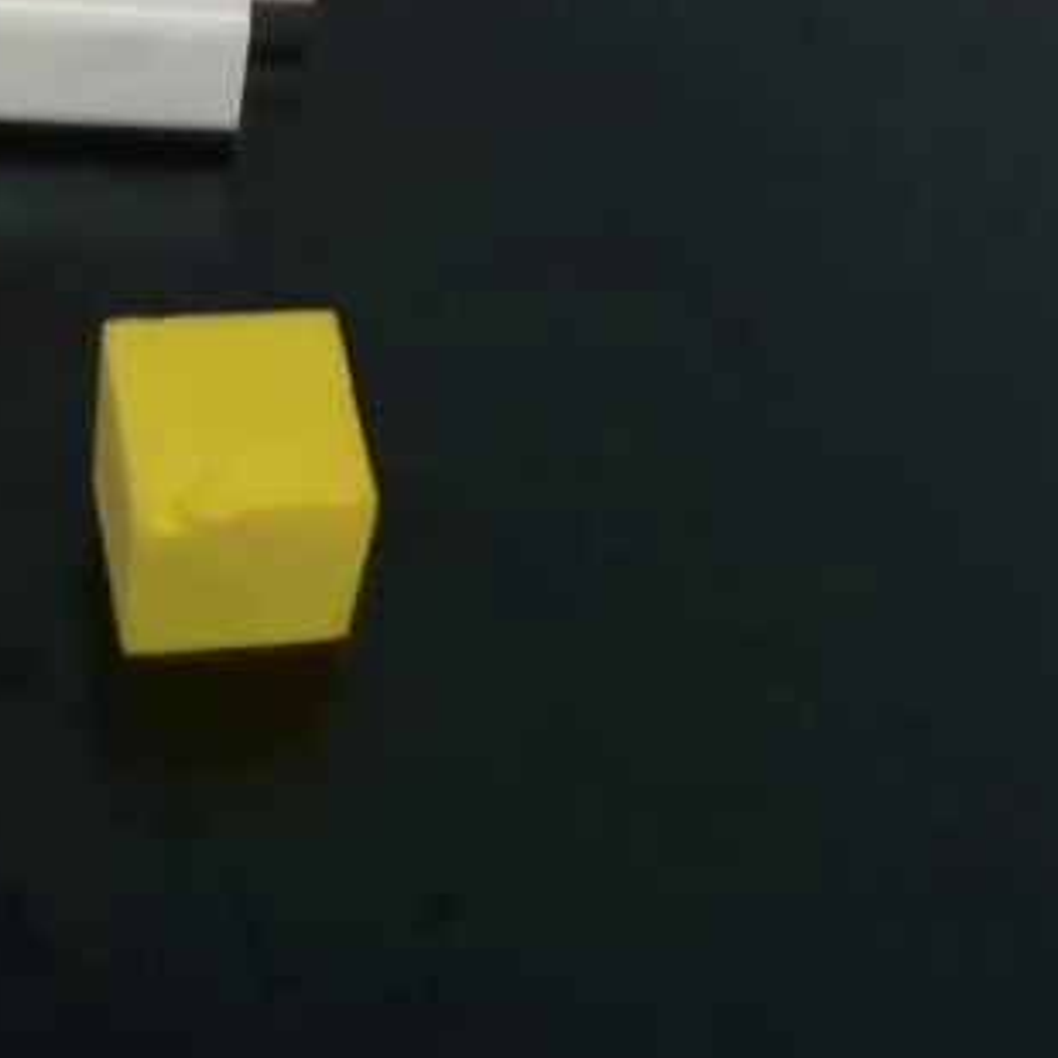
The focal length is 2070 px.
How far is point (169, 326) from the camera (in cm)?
30.5
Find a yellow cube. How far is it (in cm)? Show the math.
Pixel: (234, 477)
Endpoints: (225, 317), (243, 646)
Size in pixels = sqrt((243 - 225)^2 + (646 - 317)^2) = 329 px
True size: about 4.9 cm
Depth = focal length * true size / size in pixels = 2070 * 4.9 / 329 = 30.8 cm
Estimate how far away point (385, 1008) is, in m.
0.29
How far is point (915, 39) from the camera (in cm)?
42.4
